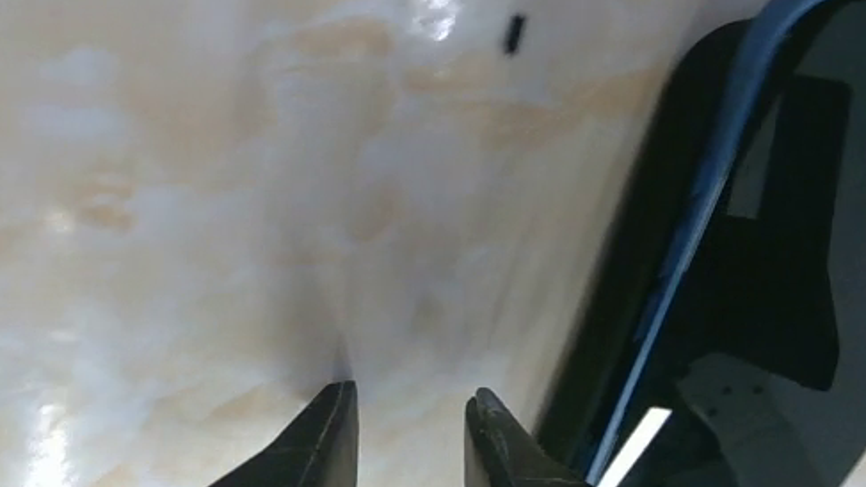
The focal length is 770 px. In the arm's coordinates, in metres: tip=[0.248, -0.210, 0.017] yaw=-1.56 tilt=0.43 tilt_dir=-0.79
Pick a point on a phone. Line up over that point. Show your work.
Phone: pixel (865, 237)
Where the gripper would land: (394, 387)
Offset right in the image ~ 0.085 m
Offset up in the image ~ 0.031 m
Image right, in the arm's axes = (cos(yaw), sin(yaw)) = (cos(-1.56), sin(-1.56)) = (0.011, -1.000)
Image up, in the arm's axes = (-sin(yaw), cos(yaw)) = (1.000, 0.011)
Move = offset right * image right + offset up * image up = 0.085 * (0.011, -1.000) + 0.031 * (1.000, 0.011) = (0.032, -0.085) m
Target = tip + move = (0.248, -0.210) + (0.032, -0.085) = (0.280, -0.295) m
Length of the move = sqrt(0.032**2 + (-0.085)**2) = 0.091 m
Lined up already (within 0.02 m)? 0.091 >= 0.02, so no
